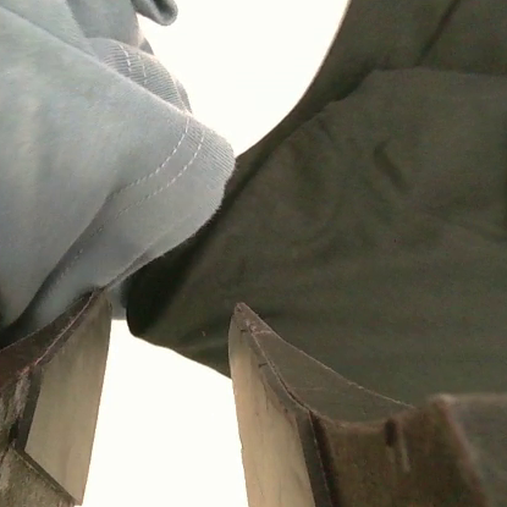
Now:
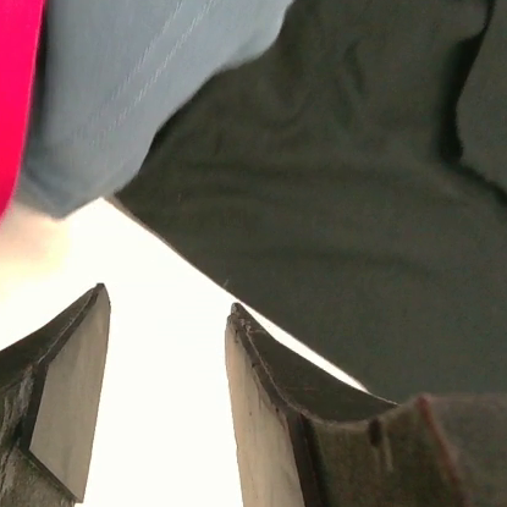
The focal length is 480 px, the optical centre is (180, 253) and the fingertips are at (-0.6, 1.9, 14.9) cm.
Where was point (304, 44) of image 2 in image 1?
[322, 159]
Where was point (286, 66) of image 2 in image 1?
[307, 183]
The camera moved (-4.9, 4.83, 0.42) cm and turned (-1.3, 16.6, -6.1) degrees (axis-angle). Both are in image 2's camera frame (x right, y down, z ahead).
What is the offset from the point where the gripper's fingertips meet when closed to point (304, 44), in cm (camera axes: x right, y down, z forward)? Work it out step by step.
Match in image 1: (322, 159)
Lens distortion: small
With the camera's turn undone = (322, 159) rotated by (1.3, -16.6, 6.1) degrees = (189, 160)
Parallax in y = 160 - 44 = 116 px
Pixels from centre = 160 - 253 = -93 px
Depth = (focal length * move down - pixels from centre * move ahead) / parallax = (480 * 4.83 - (-93) * 0.42) / 116 = (2318.4 - (-39.06)) / 116 = 2357.46 / 116 = 20.3 cm
Right of the camera = (x - centre x) * depth / focal length = (304 - 180) * 20.3 / 480 = 5.2 cm
Down from the camera = (y - centre y) * depth / focal length = (44 - 253) * 20.3 / 480 = -8.8 cm
Offset = (right, down, depth) - fingertips = (5.2, -8.8, 20.3) - (-0.6, 1.9, 14.9) = (5.8, -10.7, 5.4) cm
Between the fingers? no
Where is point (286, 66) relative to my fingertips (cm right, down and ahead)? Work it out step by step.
Match in image 1: (307, 183)
Lens distortion: small
With the camera's turn undone = (307, 183) rotated by (1.3, -16.6, 6.1) degrees = (173, 181)
Parallax in y = 181 - 66 = 115 px
Pixels from centre = 181 - 253 = -72 px
Depth = (focal length * move down - pixels from centre * move ahead) / parallax = (480 * 4.83 - (-72) * 0.42) / 115 = (2318.4 - (-30.24)) / 115 = 2348.64 / 115 = 20.4 cm
Right of the camera = (x - centre x) * depth / focal length = (286 - 180) * 20.4 / 480 = 4.5 cm
Down from the camera = (y - centre y) * depth / focal length = (66 - 253) * 20.4 / 480 = -7.9 cm
Offset = (right, down, depth) - fingertips = (4.5, -7.9, 20.4) - (-0.6, 1.9, 14.9) = (5.1, -9.8, 5.5) cm
Between the fingers? no
